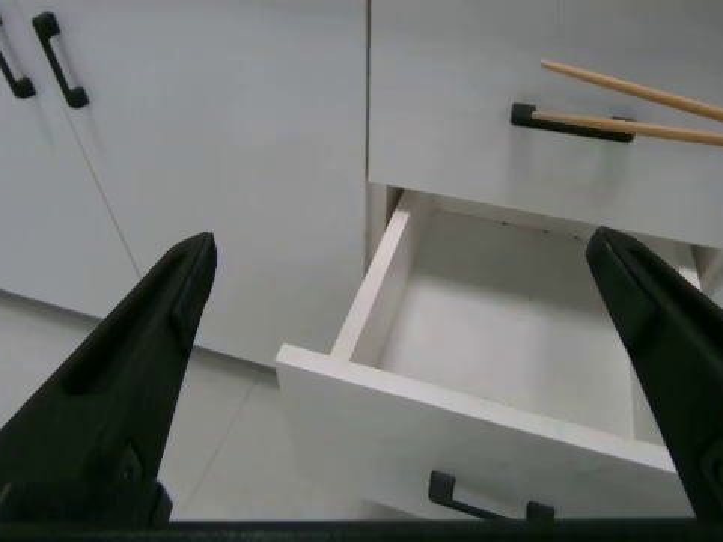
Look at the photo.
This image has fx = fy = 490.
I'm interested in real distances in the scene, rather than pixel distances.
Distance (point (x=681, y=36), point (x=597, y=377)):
36.1 centimeters.
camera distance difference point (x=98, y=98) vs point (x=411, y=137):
8.8 centimeters.
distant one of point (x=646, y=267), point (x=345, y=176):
Point (x=345, y=176).
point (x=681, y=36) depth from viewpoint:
36.8 centimeters.
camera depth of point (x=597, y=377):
56.8 centimeters.
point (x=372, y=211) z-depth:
56.9 centimeters.
